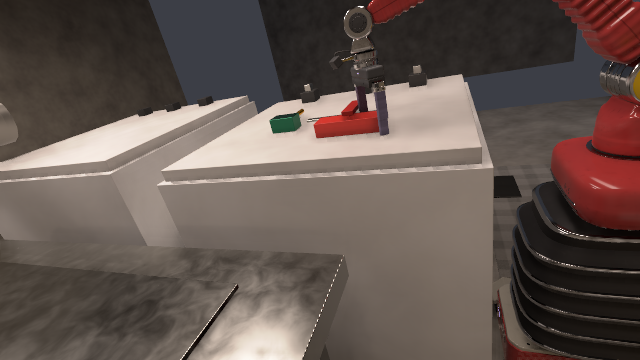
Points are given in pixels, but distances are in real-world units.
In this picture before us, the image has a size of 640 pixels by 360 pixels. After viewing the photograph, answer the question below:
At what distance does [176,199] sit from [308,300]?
2.057ft

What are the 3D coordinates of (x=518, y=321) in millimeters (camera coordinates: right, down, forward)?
(667, 475, 1083)

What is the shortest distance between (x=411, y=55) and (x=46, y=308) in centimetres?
639.0

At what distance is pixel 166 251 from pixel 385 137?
2.182ft

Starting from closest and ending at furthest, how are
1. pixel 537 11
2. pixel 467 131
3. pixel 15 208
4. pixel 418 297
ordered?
pixel 467 131 → pixel 418 297 → pixel 15 208 → pixel 537 11

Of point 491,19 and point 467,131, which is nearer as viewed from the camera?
point 467,131

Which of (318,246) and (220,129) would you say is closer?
(318,246)

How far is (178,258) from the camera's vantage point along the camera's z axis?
2.724 ft

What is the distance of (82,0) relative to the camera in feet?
10.48

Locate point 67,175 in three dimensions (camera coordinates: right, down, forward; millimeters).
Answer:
(-892, -16, 1139)

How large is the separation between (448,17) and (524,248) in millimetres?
5734

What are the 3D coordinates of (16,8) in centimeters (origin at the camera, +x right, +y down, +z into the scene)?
(-253.9, -143.5, 269.8)

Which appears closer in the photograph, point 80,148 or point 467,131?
point 467,131

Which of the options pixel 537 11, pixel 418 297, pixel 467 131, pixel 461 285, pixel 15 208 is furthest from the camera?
pixel 537 11

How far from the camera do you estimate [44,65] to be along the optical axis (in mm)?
2867

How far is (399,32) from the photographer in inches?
234.44

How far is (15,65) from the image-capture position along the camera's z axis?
105.28 inches

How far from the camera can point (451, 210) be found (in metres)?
0.74

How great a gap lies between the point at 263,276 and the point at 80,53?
3616 millimetres

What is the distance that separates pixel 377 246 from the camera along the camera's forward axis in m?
0.85

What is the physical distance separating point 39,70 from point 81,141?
200.3 cm

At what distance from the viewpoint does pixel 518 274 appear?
105.5 centimetres

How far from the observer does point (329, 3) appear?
611.3 cm
